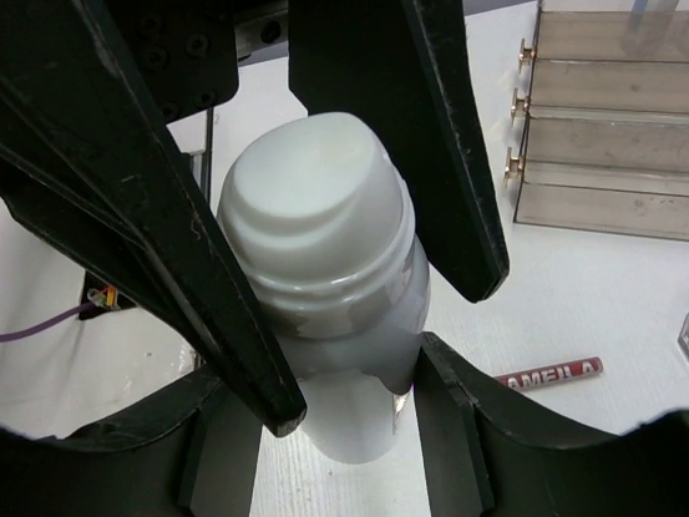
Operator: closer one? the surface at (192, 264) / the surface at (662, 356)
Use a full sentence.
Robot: Comparing the surface at (192, 264) with the surface at (662, 356), the nearer to the camera is the surface at (192, 264).
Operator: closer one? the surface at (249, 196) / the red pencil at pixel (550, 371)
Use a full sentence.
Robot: Comparing the surface at (249, 196) with the red pencil at pixel (550, 371), the nearer to the camera is the surface at (249, 196).
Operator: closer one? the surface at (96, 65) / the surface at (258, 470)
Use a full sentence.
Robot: Comparing the surface at (96, 65) with the surface at (258, 470), the nearer to the camera is the surface at (96, 65).
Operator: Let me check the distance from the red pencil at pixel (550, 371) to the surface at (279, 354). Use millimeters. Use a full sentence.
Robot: The distance separating the red pencil at pixel (550, 371) and the surface at (279, 354) is roughly 353 millimeters.
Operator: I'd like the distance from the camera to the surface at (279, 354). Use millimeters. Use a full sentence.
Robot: The surface at (279, 354) lies at roughly 81 millimeters from the camera.
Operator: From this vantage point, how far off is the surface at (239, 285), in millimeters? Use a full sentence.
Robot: In this image, the depth of the surface at (239, 285) is roughly 75 millimeters.
